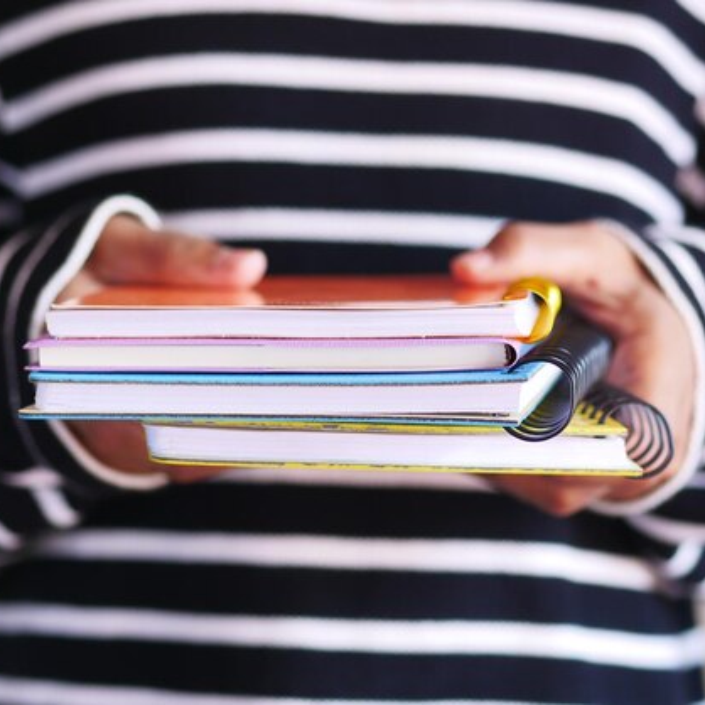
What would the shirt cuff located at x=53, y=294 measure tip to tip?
From one end to the other, the shirt cuff located at x=53, y=294 is roughly 10.4 cm.

